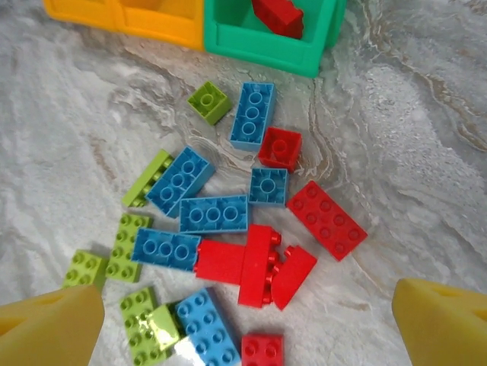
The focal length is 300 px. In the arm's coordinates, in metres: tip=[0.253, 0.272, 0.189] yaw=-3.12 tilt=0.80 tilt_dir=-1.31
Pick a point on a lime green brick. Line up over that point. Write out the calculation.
Lime green brick: pixel (134, 198)
Spot straight below the gripper: (293, 289)
Error right in the picture ≈ -0.141 m
Error up in the picture ≈ 0.082 m
Picture right, in the arm's axes = (cos(yaw), sin(yaw)) = (cos(-3.12), sin(-3.12)) = (-1.000, -0.022)
Picture up, in the arm's axes = (-sin(yaw), cos(yaw)) = (0.022, -1.000)
Move = error right · picture right + error up · picture up = -0.141 · (-1.000, -0.022) + 0.082 · (0.022, -1.000) = (0.143, -0.079) m
Target = tip + move = (0.253, 0.272) + (0.143, -0.079) = (0.396, 0.193) m
Length of the move = √(0.143² + (-0.079)²) = 0.163 m
Lined up already (within 0.02 m)? 0.163 ≥ 0.02, so no
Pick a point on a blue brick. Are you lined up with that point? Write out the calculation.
Blue brick: pixel (254, 113)
Spot straight below the gripper: (293, 289)
Error right in the picture ≈ -0.027 m
Error up in the picture ≈ 0.162 m
Picture right, in the arm's axes = (cos(yaw), sin(yaw)) = (cos(-3.12), sin(-3.12)) = (-1.000, -0.022)
Picture up, in the arm's axes = (-sin(yaw), cos(yaw)) = (0.022, -1.000)
Move = error right · picture right + error up · picture up = -0.027 · (-1.000, -0.022) + 0.162 · (0.022, -1.000) = (0.031, -0.161) m
Target = tip + move = (0.253, 0.272) + (0.031, -0.161) = (0.284, 0.111) m
Length of the move = √(0.031² + (-0.161)²) = 0.164 m
Lined up (within 0.02 m)? 0.164 ≥ 0.02, so no
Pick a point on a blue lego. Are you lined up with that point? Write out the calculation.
Blue lego: pixel (207, 215)
Spot straight below the gripper: (293, 289)
Error right in the picture ≈ -0.072 m
Error up in the picture ≈ 0.063 m
Picture right, in the arm's axes = (cos(yaw), sin(yaw)) = (cos(-3.12), sin(-3.12)) = (-1.000, -0.022)
Picture up, in the arm's axes = (-sin(yaw), cos(yaw)) = (0.022, -1.000)
Move = error right · picture right + error up · picture up = -0.072 · (-1.000, -0.022) + 0.063 · (0.022, -1.000) = (0.073, -0.061) m
Target = tip + move = (0.253, 0.272) + (0.073, -0.061) = (0.326, 0.211) m
Length of the move = √(0.073² + (-0.061)²) = 0.095 m
Lined up (within 0.02 m)? 0.095 ≥ 0.02, so no
